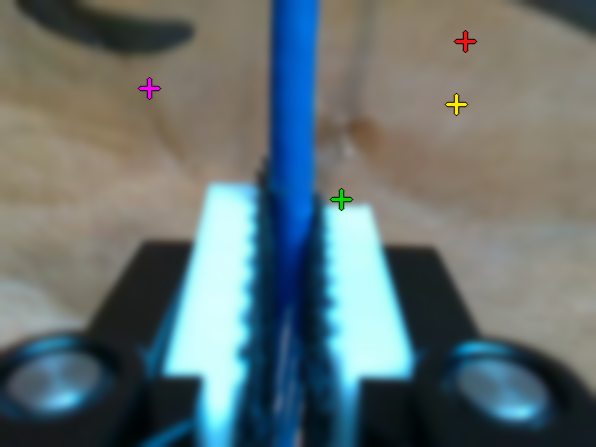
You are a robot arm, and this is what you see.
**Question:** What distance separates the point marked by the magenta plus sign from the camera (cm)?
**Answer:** Roughly 17.9 cm.

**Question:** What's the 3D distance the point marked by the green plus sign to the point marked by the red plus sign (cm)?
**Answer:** Roughly 6.5 cm.

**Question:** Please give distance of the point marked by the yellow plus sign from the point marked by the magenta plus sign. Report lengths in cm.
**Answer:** Roughly 9.7 cm.

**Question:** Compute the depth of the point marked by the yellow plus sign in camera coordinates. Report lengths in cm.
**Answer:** Roughly 18.1 cm.

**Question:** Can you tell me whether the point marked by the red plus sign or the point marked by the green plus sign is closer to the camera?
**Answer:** The point marked by the red plus sign.

